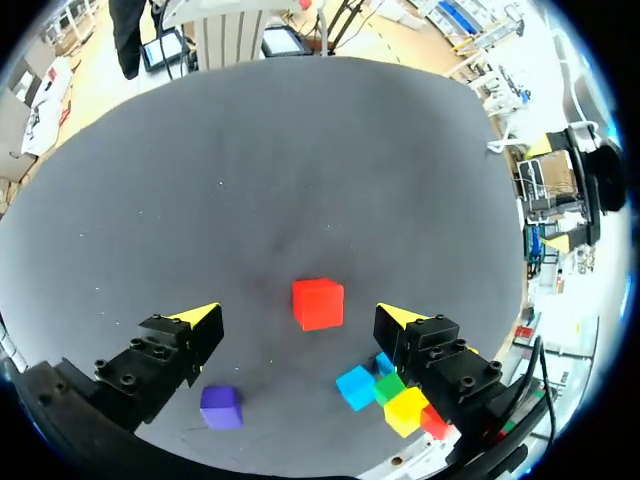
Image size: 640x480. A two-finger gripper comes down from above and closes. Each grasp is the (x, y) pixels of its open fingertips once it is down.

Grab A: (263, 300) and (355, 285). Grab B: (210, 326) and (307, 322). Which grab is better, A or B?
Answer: A

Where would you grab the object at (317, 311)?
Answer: [[265, 295], [354, 291]]

